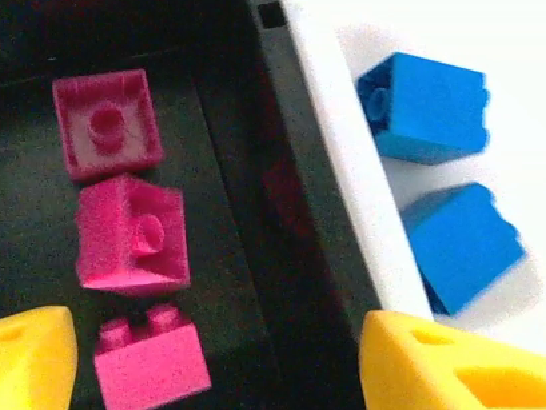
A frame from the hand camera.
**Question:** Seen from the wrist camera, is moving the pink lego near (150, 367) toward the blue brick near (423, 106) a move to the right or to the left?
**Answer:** right

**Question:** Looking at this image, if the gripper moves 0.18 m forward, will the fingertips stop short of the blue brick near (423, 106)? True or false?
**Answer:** false

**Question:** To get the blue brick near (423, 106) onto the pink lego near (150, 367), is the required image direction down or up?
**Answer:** down

